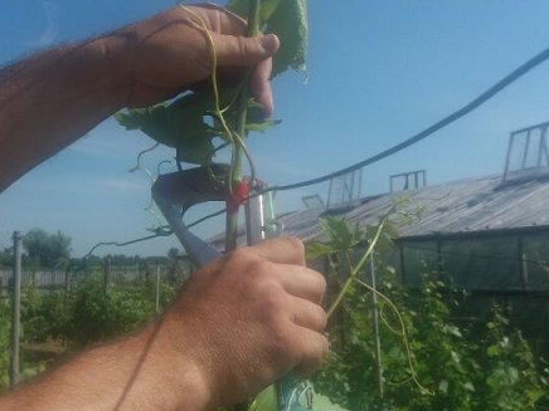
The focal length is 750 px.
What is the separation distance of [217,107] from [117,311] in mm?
15377

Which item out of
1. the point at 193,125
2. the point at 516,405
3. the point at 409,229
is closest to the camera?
the point at 193,125

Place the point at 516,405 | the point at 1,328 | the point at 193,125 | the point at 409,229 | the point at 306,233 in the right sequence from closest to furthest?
1. the point at 193,125
2. the point at 516,405
3. the point at 1,328
4. the point at 409,229
5. the point at 306,233

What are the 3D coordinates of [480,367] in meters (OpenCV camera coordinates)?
(1.50, 1.18, 5.59)

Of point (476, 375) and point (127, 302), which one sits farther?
point (127, 302)

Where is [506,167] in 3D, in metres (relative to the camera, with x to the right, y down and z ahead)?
(4.39, -0.72, 14.35)

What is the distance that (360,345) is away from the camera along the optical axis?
20.1ft

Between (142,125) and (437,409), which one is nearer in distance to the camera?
(142,125)

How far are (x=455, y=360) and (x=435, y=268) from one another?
21.2ft

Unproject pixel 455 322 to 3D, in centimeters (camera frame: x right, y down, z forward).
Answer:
(227, 147, 964)

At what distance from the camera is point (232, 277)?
3.73 ft

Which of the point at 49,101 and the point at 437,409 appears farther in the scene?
the point at 437,409

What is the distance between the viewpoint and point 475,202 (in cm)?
1290

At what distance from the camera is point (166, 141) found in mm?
1510

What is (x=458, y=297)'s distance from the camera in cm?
1039

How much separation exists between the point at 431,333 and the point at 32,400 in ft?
15.8

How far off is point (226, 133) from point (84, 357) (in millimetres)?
494

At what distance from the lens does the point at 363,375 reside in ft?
19.2

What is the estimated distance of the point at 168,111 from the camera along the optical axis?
151 centimetres

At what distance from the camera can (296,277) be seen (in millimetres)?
1174

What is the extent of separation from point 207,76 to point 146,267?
19.8 metres

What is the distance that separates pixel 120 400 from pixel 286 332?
0.86 feet

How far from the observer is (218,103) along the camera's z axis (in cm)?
135
